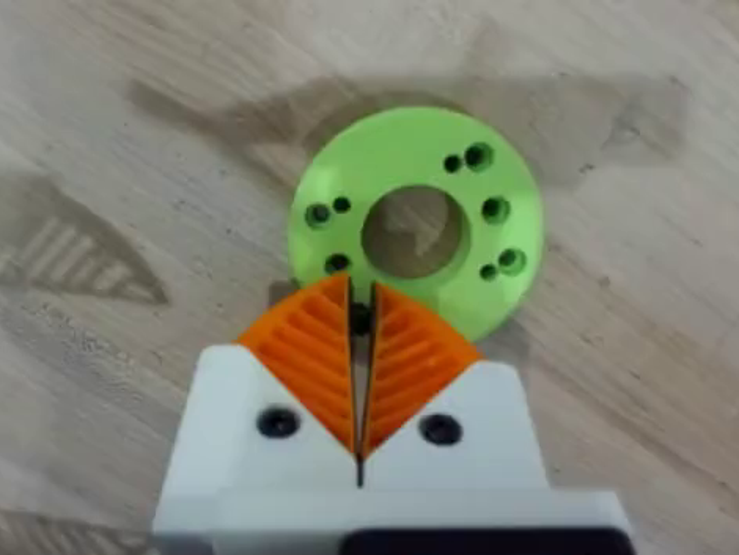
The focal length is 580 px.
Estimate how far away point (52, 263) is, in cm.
22.5
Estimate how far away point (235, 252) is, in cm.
22.3
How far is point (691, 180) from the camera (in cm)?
21.6
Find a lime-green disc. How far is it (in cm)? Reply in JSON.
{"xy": [409, 147], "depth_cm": 19.5}
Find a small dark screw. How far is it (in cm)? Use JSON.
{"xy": [277, 419], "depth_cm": 14.1}
